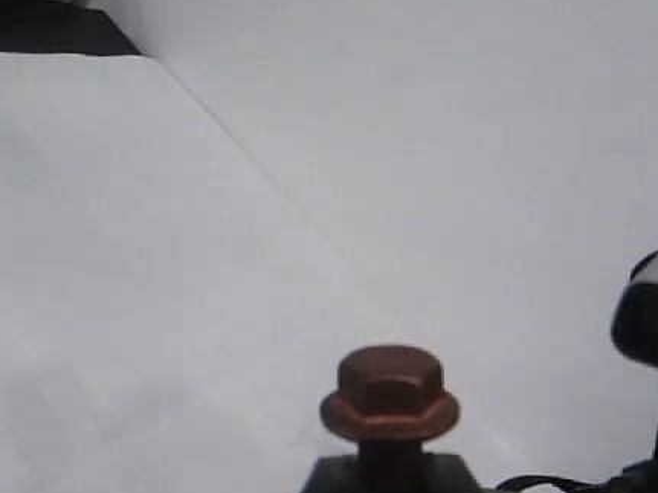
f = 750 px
[request] Would you mind estimating how wide the bolt seen at (x=390, y=397) is, in mm? Return JSON.
[reply] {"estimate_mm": 18}
